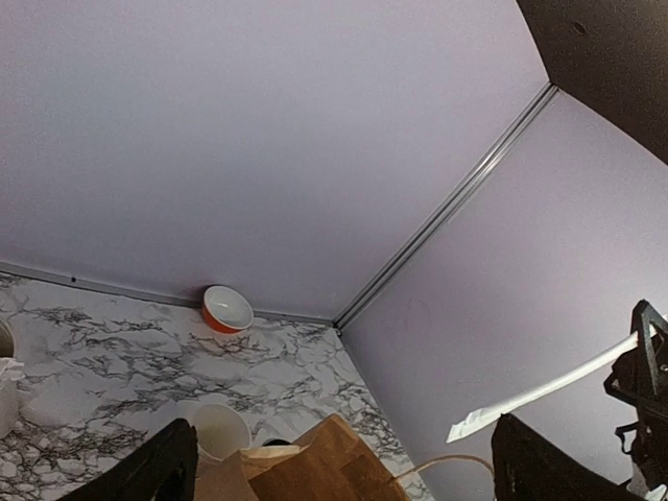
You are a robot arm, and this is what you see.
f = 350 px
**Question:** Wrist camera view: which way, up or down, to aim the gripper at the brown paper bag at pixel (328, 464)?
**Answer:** down

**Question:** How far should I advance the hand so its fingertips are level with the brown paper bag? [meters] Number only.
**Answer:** 0.136

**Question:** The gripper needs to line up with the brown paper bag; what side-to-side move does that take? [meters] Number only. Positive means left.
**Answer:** +0.014

